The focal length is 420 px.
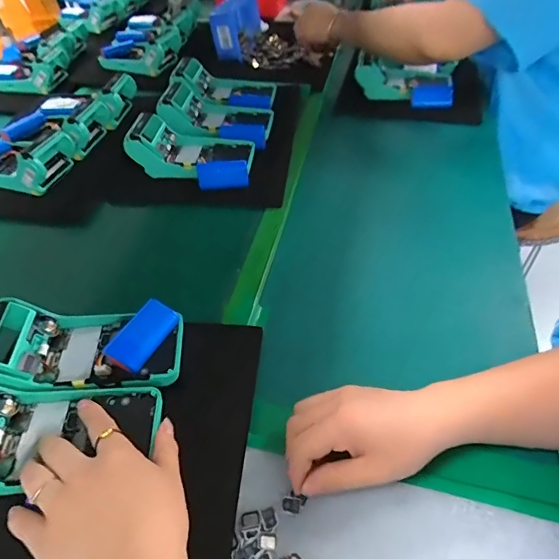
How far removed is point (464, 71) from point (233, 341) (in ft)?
2.00

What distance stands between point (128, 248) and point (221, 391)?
27.7 centimetres

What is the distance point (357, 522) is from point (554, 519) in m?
0.15

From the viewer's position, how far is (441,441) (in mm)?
312

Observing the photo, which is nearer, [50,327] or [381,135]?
[50,327]

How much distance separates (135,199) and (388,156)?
43.7 cm

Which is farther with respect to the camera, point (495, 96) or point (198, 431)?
point (495, 96)

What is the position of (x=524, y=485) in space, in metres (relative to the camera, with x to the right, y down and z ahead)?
(0.195, 0.164, 0.330)

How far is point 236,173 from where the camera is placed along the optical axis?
0.56 meters

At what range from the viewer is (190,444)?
1.162ft

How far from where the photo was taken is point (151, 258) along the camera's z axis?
56.5cm

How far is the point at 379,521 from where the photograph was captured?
0.31 metres

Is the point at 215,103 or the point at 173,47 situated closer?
the point at 215,103

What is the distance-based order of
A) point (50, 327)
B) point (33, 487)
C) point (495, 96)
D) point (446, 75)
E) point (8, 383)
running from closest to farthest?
point (33, 487)
point (8, 383)
point (50, 327)
point (495, 96)
point (446, 75)

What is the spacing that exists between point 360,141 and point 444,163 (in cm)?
14.9

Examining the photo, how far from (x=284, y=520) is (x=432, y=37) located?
2.186ft

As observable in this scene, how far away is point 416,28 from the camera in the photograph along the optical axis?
617mm

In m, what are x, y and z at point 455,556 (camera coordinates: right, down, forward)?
(0.126, 0.198, 0.295)

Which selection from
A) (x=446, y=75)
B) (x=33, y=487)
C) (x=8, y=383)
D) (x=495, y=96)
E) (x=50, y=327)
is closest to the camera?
(x=33, y=487)

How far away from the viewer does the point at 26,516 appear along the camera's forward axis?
0.912 ft

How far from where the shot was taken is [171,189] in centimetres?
58.5

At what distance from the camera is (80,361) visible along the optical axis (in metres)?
0.39

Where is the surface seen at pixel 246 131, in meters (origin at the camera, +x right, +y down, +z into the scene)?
(-0.049, -0.220, 0.621)
